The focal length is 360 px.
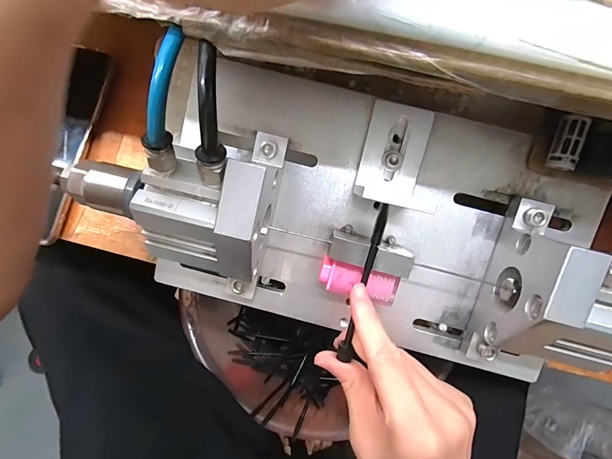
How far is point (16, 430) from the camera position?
2.631ft

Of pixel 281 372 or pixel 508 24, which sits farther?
pixel 281 372

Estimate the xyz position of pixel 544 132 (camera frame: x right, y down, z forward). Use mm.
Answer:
(143, -58, 217)

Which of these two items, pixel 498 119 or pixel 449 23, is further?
pixel 498 119

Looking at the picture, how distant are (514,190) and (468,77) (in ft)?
0.36

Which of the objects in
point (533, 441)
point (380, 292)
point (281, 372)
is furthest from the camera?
point (533, 441)

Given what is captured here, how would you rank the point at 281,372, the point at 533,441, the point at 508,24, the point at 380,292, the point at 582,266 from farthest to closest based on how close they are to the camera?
1. the point at 533,441
2. the point at 281,372
3. the point at 380,292
4. the point at 582,266
5. the point at 508,24

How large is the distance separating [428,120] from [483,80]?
7.2cm

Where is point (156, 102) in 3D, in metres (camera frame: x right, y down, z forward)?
(-0.069, -0.059, 0.165)

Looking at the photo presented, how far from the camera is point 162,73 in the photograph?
0.535 feet

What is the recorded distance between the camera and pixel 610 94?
0.14m

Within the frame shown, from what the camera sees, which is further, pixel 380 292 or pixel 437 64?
pixel 380 292

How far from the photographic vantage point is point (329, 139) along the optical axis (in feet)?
0.76

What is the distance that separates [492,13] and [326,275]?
152 mm

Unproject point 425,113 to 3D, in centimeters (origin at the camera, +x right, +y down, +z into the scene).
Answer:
(7.3, -7.1, 22.0)

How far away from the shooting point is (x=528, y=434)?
58.5cm

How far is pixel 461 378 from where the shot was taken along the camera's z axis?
423 millimetres

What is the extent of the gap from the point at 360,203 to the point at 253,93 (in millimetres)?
100

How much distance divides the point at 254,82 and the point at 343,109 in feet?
0.20

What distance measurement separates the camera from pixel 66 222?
0.28 meters

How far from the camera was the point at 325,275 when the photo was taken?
22.5 cm

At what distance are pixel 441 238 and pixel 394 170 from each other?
55 mm

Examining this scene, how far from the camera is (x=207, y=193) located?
18.5 centimetres
